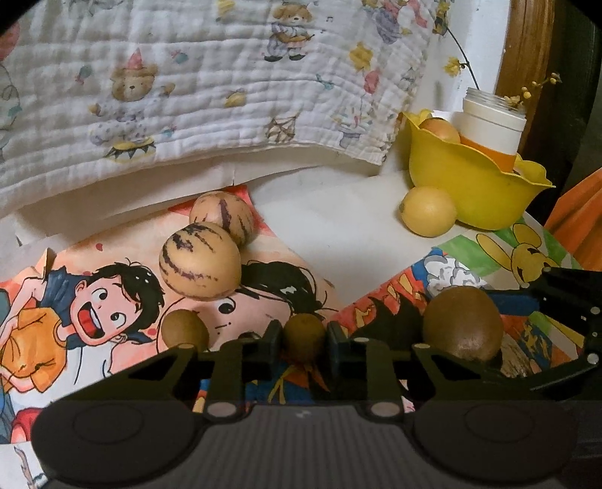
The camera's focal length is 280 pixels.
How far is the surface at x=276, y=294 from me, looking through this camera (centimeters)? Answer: 19.8
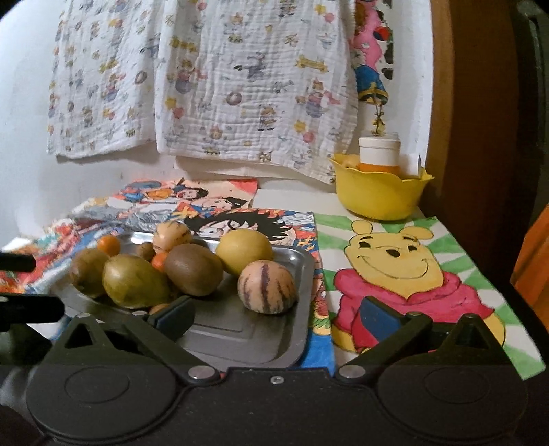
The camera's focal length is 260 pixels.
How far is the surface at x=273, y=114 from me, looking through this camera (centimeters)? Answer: 52.5
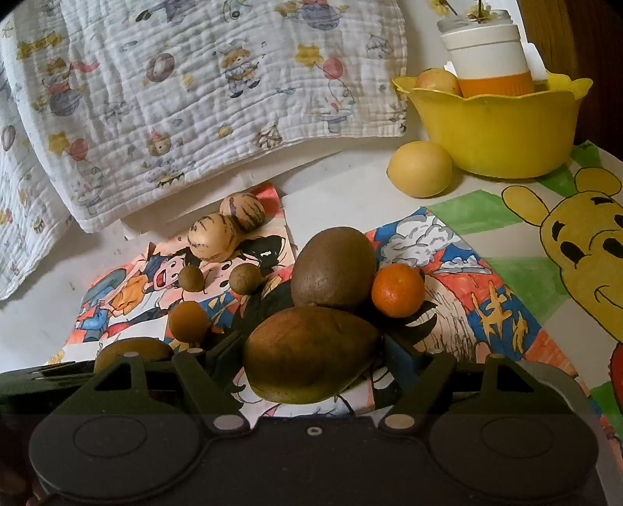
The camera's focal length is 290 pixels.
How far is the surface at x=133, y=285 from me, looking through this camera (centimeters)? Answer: 34.0
